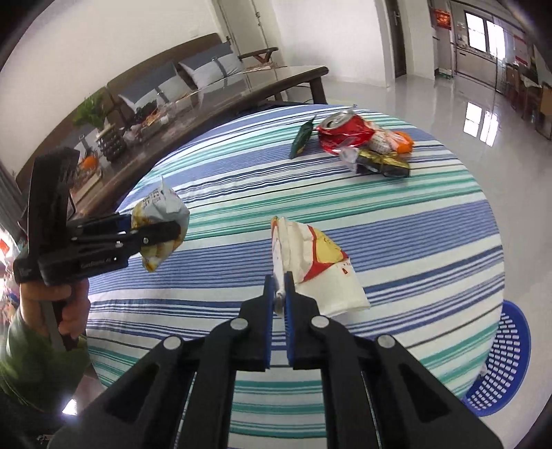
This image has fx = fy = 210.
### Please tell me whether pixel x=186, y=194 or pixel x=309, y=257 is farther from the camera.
Pixel x=186, y=194

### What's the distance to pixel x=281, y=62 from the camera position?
230.2 cm

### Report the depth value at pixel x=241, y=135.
41.1 cm

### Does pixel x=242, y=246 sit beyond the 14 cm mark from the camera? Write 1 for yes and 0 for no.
1

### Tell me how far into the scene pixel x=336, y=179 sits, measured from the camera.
25.6 cm

